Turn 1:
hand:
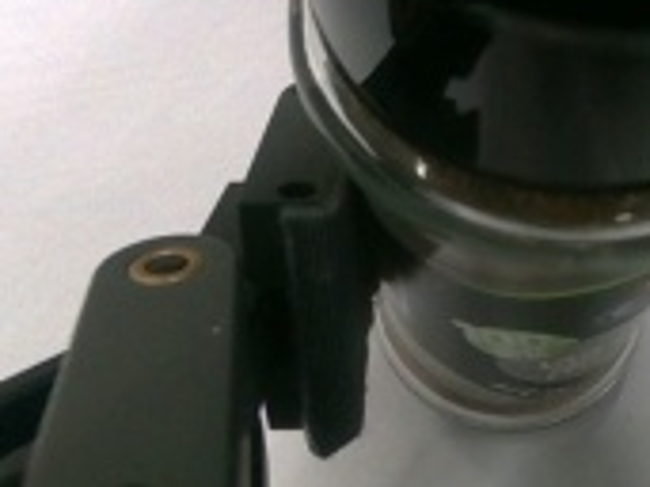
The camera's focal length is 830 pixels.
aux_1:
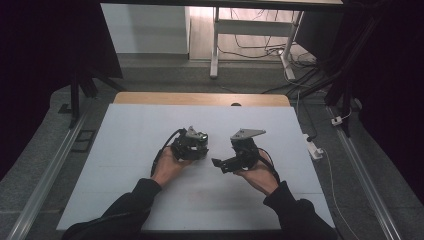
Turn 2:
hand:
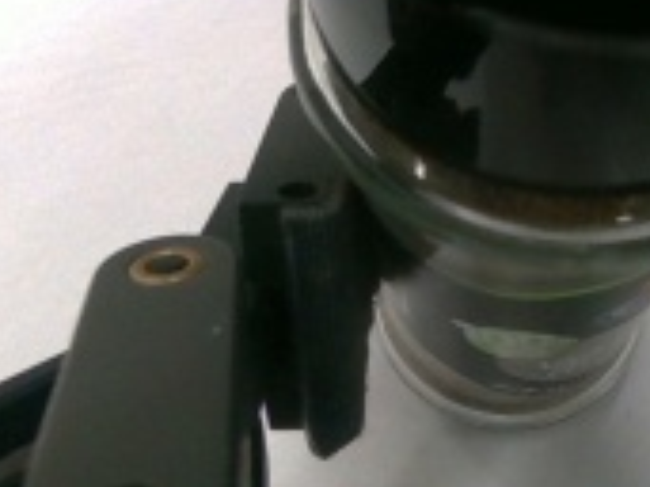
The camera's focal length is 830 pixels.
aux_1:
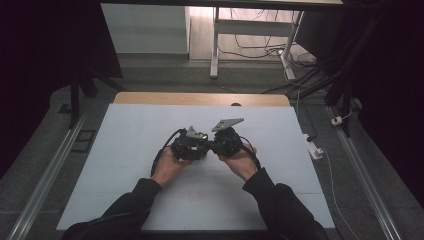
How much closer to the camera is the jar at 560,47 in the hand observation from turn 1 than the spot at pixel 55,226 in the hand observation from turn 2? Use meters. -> 0.110 m
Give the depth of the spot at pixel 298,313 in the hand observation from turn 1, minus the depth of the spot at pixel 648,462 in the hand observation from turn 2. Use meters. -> -0.046 m
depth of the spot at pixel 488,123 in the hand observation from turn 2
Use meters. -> about 0.042 m
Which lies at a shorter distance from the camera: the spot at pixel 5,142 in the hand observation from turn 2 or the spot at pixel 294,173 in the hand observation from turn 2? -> the spot at pixel 294,173 in the hand observation from turn 2
